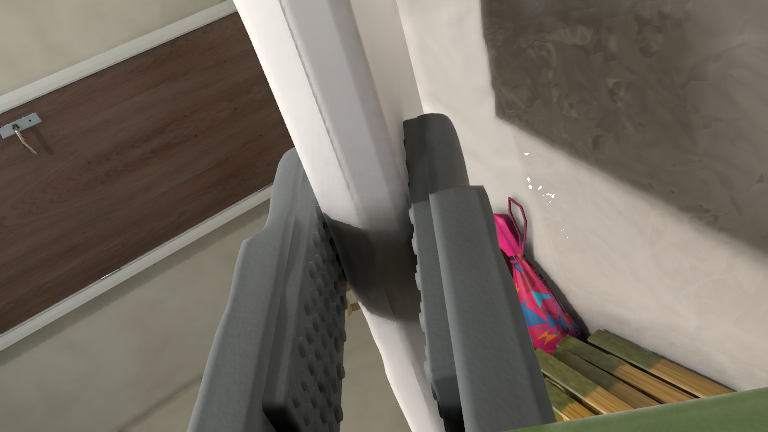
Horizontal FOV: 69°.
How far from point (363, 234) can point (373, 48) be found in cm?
3.3

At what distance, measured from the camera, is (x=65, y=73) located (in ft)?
7.22

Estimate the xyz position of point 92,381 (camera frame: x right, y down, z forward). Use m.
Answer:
(-1.412, 0.802, 2.710)

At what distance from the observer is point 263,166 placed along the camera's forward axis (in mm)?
2740

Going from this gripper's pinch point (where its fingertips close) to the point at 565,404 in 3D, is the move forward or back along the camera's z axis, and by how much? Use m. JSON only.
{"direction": "forward", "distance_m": 0.192}

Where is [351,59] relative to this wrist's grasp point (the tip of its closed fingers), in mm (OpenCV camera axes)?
(-2, -3, -63)

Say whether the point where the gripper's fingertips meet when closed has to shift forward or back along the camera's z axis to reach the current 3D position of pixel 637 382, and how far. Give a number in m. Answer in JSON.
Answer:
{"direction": "forward", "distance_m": 0.198}

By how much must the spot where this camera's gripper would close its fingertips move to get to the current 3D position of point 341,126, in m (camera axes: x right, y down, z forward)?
(-0.004, 0.006, -0.056)

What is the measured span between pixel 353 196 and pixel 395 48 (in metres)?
0.10

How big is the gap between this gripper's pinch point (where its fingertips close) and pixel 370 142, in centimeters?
5.5

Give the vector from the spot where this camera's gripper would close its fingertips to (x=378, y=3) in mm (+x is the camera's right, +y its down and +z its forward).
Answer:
(1, -34, -2)

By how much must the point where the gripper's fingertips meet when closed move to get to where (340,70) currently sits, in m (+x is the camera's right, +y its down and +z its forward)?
(-0.004, -0.001, -0.062)

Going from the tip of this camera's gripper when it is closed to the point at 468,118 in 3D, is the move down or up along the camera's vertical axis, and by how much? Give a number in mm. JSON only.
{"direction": "up", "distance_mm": 49}

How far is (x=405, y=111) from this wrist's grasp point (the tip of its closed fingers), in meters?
0.01

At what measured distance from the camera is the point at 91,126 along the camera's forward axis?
7.586ft

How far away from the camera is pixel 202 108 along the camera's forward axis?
251.8 centimetres

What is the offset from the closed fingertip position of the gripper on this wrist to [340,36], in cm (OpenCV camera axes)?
(-0.4, -0.6, -6.5)

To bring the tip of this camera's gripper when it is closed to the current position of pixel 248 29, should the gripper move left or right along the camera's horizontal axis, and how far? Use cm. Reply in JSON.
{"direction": "left", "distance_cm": 1.8}

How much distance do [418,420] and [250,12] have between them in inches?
4.06

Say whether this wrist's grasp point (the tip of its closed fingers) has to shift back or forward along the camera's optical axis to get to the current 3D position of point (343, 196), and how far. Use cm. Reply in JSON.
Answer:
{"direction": "back", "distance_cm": 4.8}
